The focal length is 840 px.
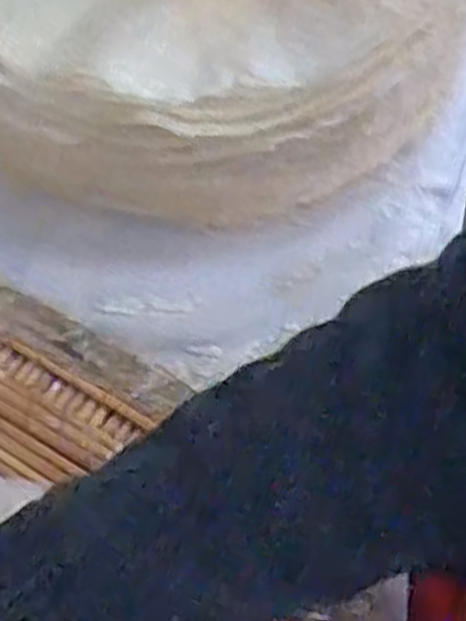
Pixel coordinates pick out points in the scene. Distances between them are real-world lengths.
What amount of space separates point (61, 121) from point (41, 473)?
0.195 metres

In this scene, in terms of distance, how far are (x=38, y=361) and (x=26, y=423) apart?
3.8 cm

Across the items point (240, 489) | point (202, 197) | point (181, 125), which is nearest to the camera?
point (240, 489)

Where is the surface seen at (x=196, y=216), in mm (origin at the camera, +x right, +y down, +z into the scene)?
(-23, -59, 525)

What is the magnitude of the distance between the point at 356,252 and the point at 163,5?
191 mm

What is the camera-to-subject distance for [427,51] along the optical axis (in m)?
0.494

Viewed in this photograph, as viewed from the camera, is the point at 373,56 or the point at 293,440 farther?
the point at 373,56

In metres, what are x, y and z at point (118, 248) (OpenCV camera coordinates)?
(-0.072, -0.039, 0.526)

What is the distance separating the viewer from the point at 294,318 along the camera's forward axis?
19.77 inches

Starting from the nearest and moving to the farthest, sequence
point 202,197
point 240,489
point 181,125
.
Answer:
point 240,489 < point 181,125 < point 202,197

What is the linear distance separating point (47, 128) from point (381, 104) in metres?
0.195

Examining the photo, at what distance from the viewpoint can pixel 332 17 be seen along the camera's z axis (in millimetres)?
470

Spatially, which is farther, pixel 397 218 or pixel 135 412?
pixel 397 218

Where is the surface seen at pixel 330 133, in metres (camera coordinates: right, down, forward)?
(0.056, -0.102, 0.480)

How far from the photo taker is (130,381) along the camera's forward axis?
0.472 metres

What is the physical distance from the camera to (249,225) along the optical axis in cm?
53.2

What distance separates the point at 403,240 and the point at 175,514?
0.980 ft

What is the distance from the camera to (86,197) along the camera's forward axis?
0.528m

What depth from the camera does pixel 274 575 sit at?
0.301 meters

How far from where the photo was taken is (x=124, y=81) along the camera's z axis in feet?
1.474

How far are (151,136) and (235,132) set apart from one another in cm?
4.7

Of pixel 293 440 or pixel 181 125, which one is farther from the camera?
pixel 181 125

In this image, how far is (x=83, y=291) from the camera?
51.7 centimetres
